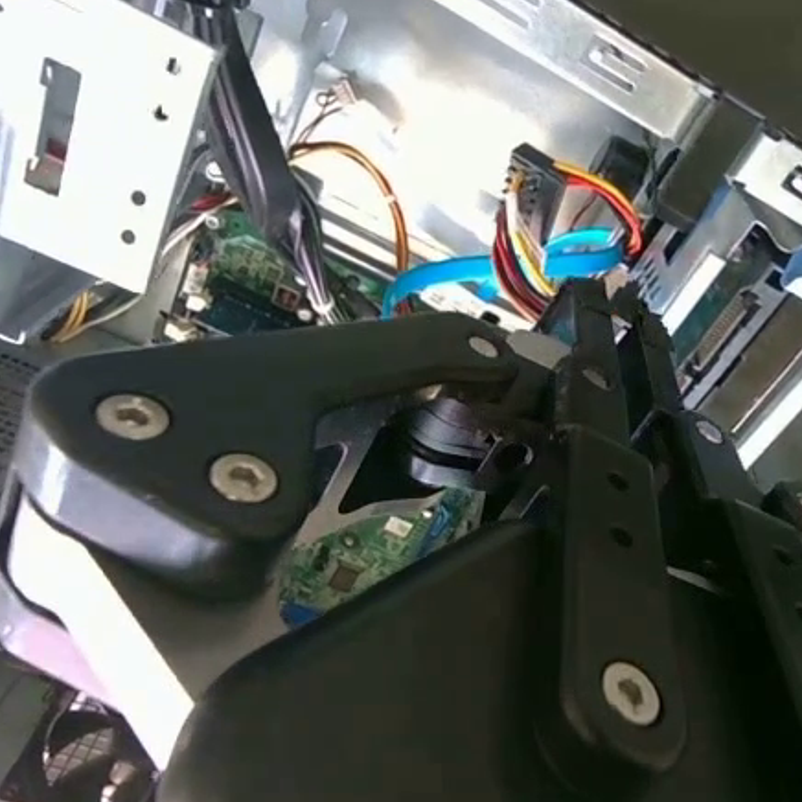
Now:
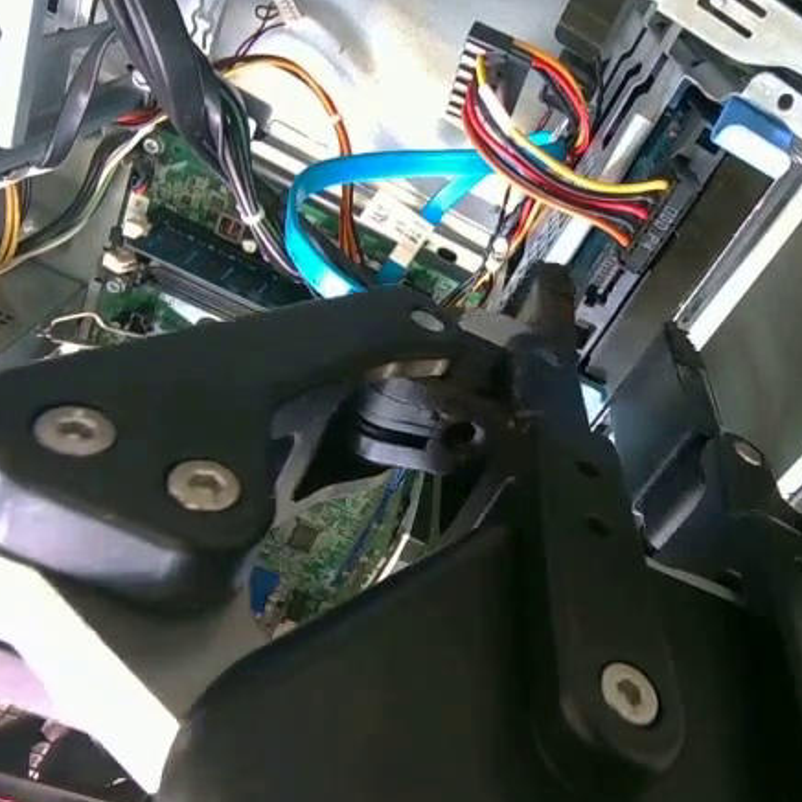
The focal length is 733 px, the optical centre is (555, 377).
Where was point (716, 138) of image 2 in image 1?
[787, 285]
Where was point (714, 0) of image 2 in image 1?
[796, 183]
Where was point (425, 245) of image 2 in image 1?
hidden
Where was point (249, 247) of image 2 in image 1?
[304, 315]
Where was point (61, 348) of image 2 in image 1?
hidden
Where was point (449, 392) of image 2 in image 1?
moved
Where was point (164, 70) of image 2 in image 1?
[264, 195]
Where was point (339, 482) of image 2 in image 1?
on the gripper
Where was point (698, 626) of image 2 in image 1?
on the gripper
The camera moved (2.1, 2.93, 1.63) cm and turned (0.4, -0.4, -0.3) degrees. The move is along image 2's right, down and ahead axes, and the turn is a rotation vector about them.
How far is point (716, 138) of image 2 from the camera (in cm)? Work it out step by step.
In image 1: (787, 285)
Lens distortion: small
Corrected for the turn = (787, 285) rotated by (-0.4, 0.4, 0.3) degrees = (793, 291)
Disparity in y = 291 - 138 = 153 px
Pixels from centre = 291 - 377 = -86 px
Depth = (focal length * move down - pixels from centre * move ahead) / disparity = (733 * 2.93 - (-86) * 1.63) / 153 = (2147.69 - (-140.18)) / 153 = 2287.87 / 153 = 15.0 cm
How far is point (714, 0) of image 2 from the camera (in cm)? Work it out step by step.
In image 1: (796, 183)
Lens distortion: small
Corrected for the turn = (796, 183) rotated by (-0.4, 0.4, 0.3) degrees = (802, 189)
Disparity in y = 189 - 0 = 189 px
Pixels from centre = 189 - 377 = -188 px
Depth = (focal length * move down - pixels from centre * move ahead) / disparity = (733 * 2.93 - (-188) * 1.63) / 189 = (2147.69 - (-306.44)) / 189 = 2454.13 / 189 = 13.0 cm
